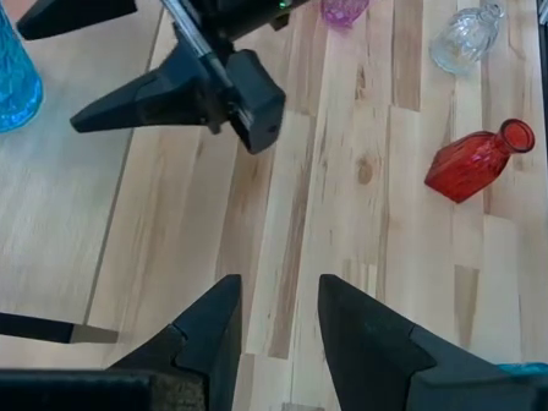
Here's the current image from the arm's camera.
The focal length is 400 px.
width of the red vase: 6 cm
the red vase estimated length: 11 cm
